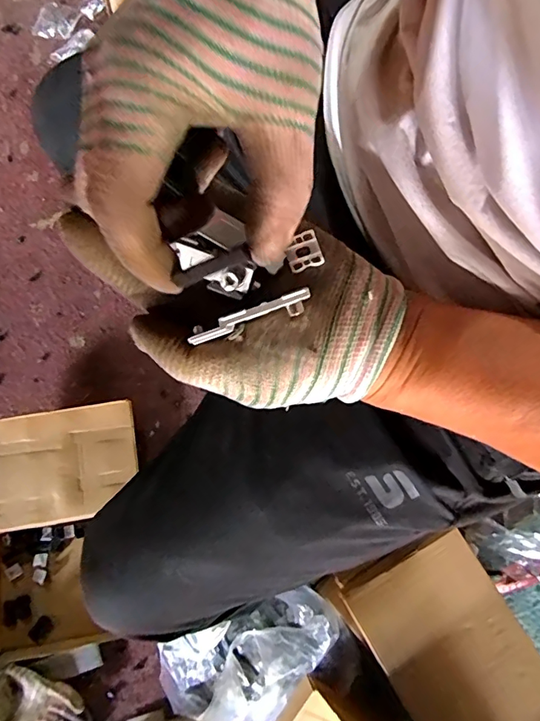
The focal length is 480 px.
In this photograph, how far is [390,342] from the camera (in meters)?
0.247

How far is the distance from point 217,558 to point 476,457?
0.184 meters

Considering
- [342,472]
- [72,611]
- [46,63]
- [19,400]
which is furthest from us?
[46,63]

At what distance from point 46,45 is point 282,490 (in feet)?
3.784

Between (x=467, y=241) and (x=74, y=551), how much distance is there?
79.3cm

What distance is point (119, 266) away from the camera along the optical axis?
0.238 meters

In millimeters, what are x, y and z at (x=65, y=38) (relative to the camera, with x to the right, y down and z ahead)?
(-443, -696, 1013)

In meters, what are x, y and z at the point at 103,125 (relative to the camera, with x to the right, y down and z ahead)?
(-0.060, -0.085, 0.169)

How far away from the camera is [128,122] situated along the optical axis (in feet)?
0.538

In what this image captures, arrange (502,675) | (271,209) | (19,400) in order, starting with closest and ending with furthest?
1. (271,209)
2. (502,675)
3. (19,400)

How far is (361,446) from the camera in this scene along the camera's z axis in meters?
0.304

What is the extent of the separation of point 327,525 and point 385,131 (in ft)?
0.789

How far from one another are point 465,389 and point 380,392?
0.137ft

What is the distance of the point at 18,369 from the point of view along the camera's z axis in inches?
34.31

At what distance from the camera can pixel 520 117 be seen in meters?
0.201

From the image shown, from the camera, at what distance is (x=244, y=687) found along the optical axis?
70.3 centimetres

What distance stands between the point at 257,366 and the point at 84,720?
2.613ft

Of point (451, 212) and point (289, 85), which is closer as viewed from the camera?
point (289, 85)

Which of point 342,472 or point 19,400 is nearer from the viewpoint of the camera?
point 342,472

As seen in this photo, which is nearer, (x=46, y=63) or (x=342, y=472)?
(x=342, y=472)

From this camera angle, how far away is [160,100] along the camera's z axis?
0.163 meters

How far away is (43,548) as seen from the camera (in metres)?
0.794

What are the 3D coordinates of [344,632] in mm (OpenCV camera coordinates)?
(107, 391, 694)
